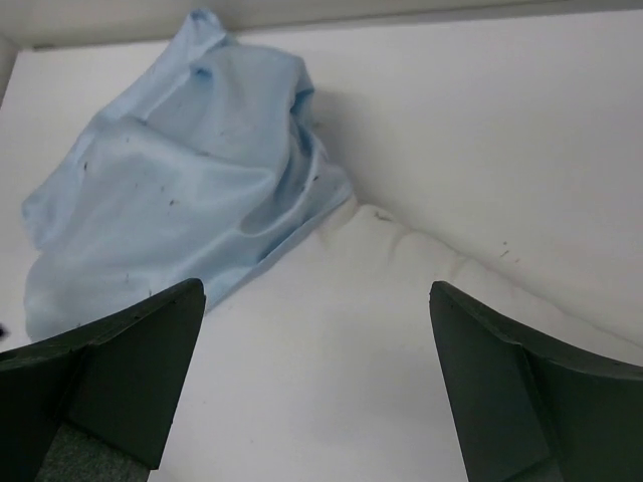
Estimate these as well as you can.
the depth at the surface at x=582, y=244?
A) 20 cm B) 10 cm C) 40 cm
C
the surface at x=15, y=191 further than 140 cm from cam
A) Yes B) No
B
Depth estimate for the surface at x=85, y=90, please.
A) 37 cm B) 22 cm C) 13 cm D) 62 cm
D
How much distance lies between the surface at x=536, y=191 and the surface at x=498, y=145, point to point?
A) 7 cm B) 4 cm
A
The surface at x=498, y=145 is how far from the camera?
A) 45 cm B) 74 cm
A
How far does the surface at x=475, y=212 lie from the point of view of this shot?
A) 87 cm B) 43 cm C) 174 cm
B
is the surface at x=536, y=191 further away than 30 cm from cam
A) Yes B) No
A
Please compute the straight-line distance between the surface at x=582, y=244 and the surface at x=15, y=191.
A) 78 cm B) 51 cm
A
